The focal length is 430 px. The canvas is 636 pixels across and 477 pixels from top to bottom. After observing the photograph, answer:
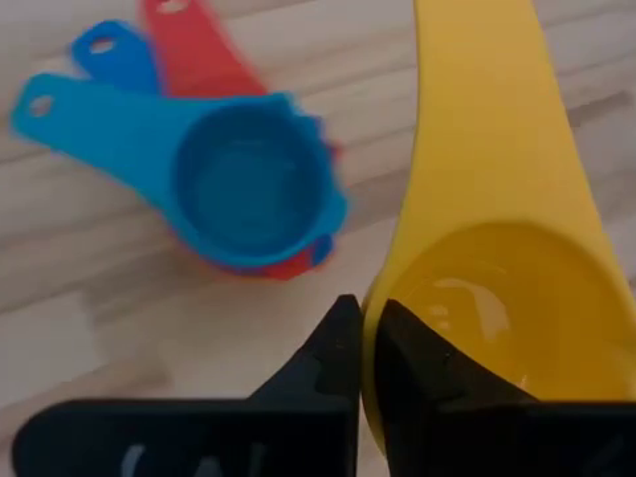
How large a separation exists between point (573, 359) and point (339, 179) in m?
0.172

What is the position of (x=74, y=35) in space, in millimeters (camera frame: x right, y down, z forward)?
(-129, -108, 231)

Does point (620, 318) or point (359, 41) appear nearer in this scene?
point (620, 318)

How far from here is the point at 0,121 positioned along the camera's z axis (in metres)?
0.218

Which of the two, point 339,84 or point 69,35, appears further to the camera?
point 339,84

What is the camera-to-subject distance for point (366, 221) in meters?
0.269

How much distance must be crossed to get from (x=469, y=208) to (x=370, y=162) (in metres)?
0.172

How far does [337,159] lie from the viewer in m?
0.267

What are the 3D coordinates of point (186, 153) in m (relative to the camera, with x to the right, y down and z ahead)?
(-0.057, -0.037, 0.188)

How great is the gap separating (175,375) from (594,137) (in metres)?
0.345

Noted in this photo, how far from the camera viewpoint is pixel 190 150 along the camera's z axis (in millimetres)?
190

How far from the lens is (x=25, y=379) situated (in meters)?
0.212

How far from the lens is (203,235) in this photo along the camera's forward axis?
185 mm

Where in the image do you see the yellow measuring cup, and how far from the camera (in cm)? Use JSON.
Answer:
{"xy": [500, 305], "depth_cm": 13.1}

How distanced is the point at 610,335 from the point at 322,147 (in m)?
0.129

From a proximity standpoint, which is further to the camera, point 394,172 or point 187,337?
point 394,172

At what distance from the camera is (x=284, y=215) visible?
202mm

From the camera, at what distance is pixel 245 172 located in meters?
0.208
